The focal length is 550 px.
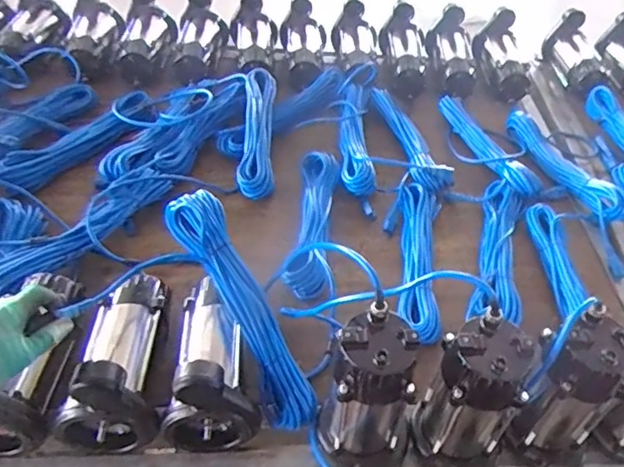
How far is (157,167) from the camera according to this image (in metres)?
1.040

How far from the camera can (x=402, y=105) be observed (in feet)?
4.262

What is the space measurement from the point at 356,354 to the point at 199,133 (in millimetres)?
675

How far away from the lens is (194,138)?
111.5 centimetres

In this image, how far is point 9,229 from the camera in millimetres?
962

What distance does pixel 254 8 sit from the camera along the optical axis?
4.460ft

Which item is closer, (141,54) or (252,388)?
(252,388)

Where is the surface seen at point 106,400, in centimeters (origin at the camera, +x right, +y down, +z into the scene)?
(-23.3, 19.1, 65.1)

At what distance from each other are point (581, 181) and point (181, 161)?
81.1cm

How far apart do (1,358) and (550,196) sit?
3.177ft

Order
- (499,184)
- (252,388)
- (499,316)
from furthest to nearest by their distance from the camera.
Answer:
(499,184)
(252,388)
(499,316)

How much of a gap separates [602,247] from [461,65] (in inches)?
23.17

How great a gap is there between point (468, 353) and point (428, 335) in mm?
260

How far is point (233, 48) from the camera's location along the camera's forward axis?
1449 mm

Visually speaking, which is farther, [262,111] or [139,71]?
[139,71]

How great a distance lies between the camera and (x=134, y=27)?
1.375m

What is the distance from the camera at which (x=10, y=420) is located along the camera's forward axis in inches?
25.91

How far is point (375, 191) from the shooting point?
1.050m

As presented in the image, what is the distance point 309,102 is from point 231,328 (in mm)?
616

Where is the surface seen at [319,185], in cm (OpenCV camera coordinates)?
(1.6, -9.1, 104.3)

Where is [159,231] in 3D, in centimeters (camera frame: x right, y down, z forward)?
(-27.1, -0.3, 102.0)

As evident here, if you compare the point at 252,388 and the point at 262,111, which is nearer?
the point at 252,388

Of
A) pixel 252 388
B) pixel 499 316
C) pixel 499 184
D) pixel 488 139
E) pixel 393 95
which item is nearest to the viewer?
pixel 499 316
